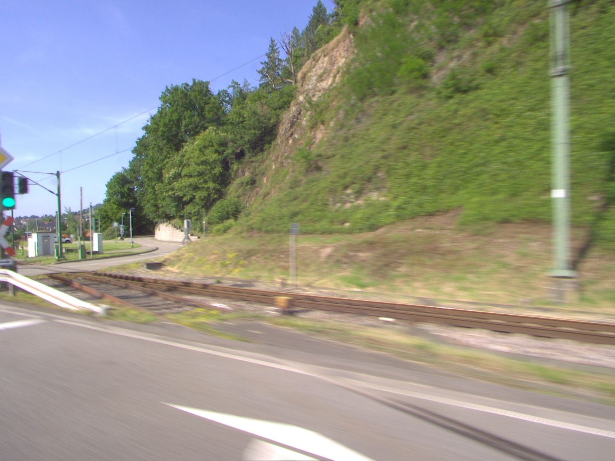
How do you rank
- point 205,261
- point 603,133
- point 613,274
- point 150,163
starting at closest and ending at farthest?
point 613,274 → point 603,133 → point 205,261 → point 150,163

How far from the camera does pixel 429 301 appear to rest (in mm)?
10974

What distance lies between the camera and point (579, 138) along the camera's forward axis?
14613 mm

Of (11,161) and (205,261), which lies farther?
(205,261)

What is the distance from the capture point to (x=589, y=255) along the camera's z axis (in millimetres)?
10802

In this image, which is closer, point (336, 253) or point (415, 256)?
point (415, 256)

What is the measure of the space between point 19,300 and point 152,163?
232ft

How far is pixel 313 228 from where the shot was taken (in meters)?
20.5

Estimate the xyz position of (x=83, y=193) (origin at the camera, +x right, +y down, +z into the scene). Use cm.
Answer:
(-1876, -300, 3075)

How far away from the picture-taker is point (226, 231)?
2826 cm

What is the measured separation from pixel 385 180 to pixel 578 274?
10.7m

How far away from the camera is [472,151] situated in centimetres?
1792

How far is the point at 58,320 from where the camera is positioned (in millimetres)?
7110

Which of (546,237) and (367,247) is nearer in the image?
(546,237)

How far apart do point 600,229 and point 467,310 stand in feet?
15.8

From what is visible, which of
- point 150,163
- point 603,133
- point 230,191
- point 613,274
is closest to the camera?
point 613,274

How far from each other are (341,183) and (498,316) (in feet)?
45.6

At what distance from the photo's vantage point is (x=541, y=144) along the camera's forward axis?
1534cm

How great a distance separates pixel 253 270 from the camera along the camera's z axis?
17948 millimetres

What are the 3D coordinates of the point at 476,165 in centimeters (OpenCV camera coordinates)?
(729, -271, 1688)

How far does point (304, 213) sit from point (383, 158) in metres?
5.44

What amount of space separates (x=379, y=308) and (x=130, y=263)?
22.2m

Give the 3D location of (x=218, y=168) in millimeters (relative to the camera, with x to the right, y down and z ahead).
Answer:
(-13874, -9184, 58023)
